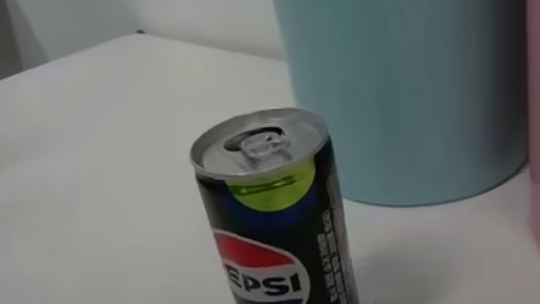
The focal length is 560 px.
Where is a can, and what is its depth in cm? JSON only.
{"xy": [273, 204], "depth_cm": 18.6}
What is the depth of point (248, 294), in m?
0.212
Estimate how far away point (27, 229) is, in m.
0.390
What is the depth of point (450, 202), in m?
0.326
